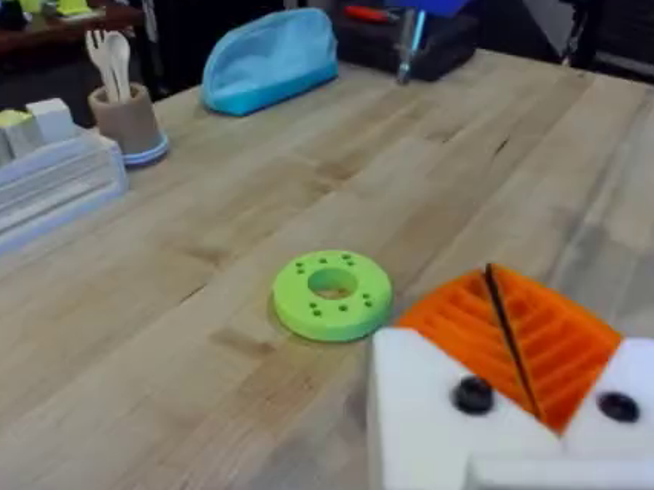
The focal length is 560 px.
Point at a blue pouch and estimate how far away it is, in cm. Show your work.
Location: (274, 57)
Endpoints: (252, 23), (282, 99)
Span in pixels = √((282 − 252)² + (99 − 23)²) = 82 px
Actual span ≈ 9.8 cm
Distance = focal length × actual span / span in pixels = 560 × 9.8 / 82 = 66.9 cm
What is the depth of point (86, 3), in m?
1.430
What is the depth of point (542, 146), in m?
0.658
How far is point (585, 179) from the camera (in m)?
0.593
